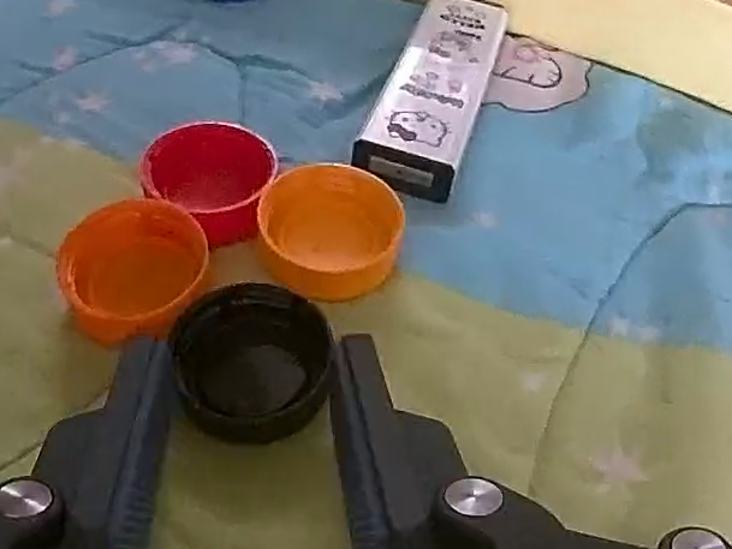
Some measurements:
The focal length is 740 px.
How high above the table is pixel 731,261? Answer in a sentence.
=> Pixel 731,261 is 0.0 cm above the table.
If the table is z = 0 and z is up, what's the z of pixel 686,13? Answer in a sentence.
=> Measured up from the table, pixel 686,13 is at 2.6 cm.
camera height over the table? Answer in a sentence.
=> The camera is 12.5 cm above the table.
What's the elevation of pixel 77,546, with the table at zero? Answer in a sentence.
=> Pixel 77,546 is 4.3 cm above the table.
